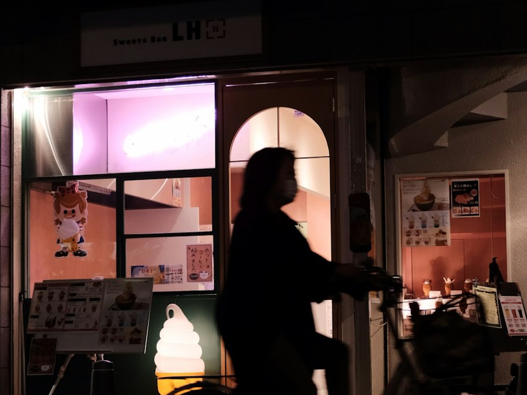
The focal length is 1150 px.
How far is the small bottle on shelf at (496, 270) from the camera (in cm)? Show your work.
Endpoints: (492, 258), (502, 284)
Real size ≈ 29.1 cm
Size in pixels = √((502 − 492)² + (284 − 258)²) = 28 px
Distance = focal length × real size / size in pixels = 1150 × 29.1 / 28 = 1195.2 cm
